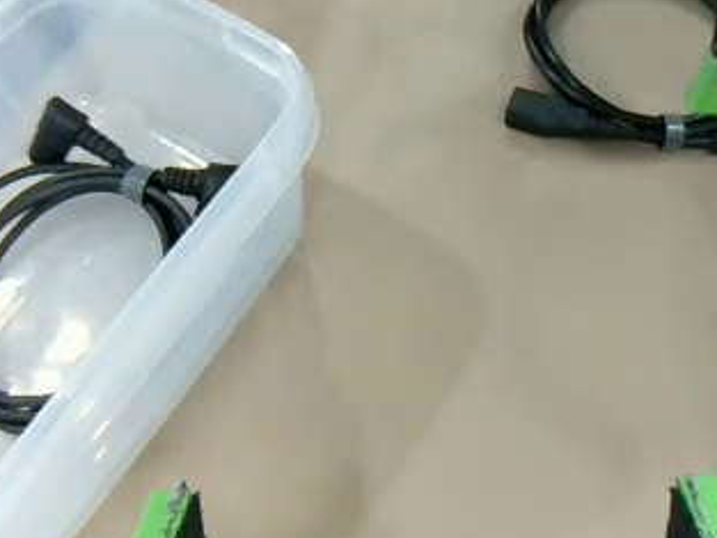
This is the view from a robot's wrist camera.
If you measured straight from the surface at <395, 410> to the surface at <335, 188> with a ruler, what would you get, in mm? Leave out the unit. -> 129
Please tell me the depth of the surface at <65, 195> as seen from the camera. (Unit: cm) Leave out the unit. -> 43.2
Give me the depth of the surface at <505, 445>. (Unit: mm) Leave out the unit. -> 378
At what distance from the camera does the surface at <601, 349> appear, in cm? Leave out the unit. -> 39.4
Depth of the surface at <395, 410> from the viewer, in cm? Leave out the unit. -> 39.0
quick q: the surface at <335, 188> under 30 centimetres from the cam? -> no
